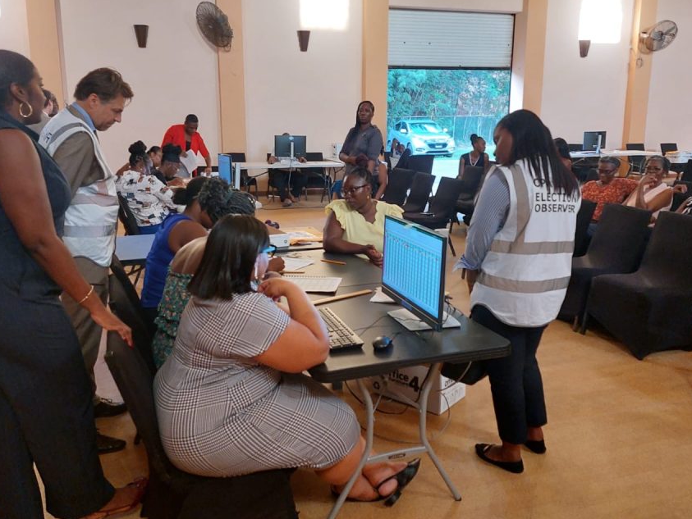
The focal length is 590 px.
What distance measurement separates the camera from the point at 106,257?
222 centimetres

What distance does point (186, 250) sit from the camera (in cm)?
204

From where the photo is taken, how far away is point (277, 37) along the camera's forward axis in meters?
9.08

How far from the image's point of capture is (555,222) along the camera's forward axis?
215cm

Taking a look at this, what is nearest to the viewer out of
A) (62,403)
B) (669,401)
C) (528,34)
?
(62,403)

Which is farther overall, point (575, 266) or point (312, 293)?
point (575, 266)

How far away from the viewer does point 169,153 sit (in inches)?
217

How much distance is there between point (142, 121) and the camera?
870 centimetres

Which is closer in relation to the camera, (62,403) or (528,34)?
(62,403)

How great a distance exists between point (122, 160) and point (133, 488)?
7.55m

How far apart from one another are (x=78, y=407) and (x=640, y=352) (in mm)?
3019

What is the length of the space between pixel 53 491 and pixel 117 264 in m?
0.99

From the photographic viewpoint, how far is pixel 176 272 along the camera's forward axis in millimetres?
2071

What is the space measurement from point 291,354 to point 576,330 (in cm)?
281

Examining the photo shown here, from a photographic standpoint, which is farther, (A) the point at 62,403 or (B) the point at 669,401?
(B) the point at 669,401

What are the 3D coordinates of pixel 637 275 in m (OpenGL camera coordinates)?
(1.81, -0.10, -3.75)

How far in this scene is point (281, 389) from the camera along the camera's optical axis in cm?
183

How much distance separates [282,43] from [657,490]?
8.34 m

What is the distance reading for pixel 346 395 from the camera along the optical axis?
300 centimetres

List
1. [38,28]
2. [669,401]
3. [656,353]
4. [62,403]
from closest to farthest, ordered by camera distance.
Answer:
[62,403]
[669,401]
[656,353]
[38,28]

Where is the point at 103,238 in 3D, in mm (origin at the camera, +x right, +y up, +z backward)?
(-908, 80, -2181)

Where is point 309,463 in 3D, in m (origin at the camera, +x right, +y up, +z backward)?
(-0.12, -0.64, -1.86)

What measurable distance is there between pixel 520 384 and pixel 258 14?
8116mm
